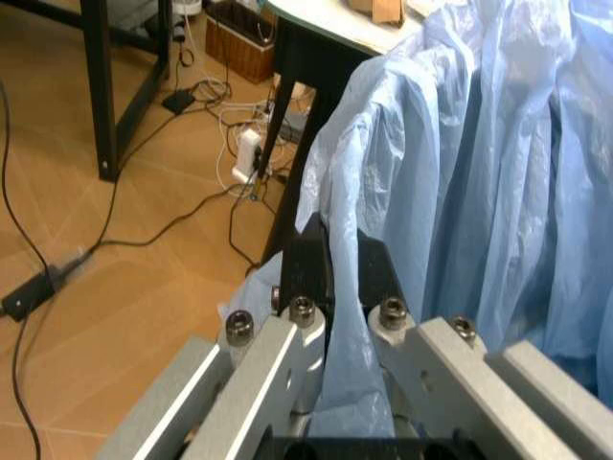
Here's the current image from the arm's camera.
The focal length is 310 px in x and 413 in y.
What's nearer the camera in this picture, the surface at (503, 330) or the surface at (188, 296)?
The closer one is the surface at (503, 330).
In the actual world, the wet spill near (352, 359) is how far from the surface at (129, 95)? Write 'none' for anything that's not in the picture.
none
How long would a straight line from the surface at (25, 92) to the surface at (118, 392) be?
Looks like 111.6 centimeters.
